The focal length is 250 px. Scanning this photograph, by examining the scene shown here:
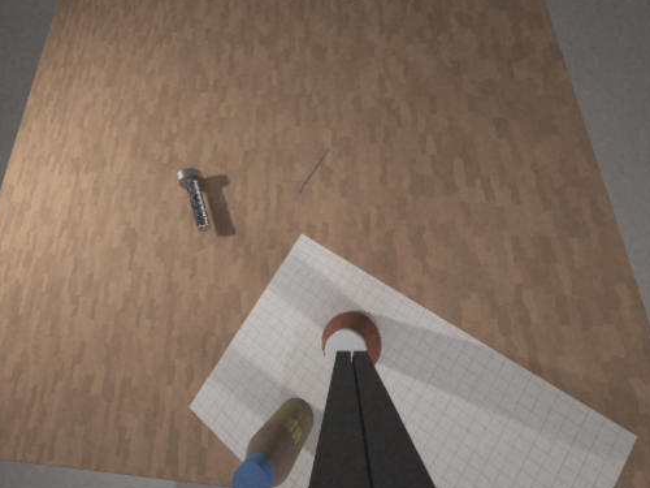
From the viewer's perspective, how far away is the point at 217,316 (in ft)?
1.169

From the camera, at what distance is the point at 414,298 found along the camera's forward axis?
1.022 feet

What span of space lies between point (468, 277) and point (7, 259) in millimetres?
794

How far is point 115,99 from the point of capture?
0.511 m

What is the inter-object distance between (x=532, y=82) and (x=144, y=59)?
0.708m

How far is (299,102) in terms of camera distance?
1.369 feet

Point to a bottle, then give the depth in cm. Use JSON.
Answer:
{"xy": [350, 337], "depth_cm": 17.9}

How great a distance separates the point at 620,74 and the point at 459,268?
1265 millimetres

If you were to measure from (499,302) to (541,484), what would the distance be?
0.177 metres

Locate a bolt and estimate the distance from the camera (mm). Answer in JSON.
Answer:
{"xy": [193, 185], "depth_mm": 388}

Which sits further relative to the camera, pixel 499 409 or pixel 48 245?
pixel 48 245

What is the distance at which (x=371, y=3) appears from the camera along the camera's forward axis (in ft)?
1.433

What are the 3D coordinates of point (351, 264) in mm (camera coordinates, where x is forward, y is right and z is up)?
(336, 36, -29)

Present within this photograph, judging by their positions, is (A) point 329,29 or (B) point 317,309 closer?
(B) point 317,309

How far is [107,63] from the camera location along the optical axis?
1.785ft

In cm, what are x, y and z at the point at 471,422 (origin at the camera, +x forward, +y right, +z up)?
(27.1, 16.0, -19.5)

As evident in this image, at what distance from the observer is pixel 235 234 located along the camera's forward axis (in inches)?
15.04

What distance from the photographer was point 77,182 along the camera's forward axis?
47.6cm
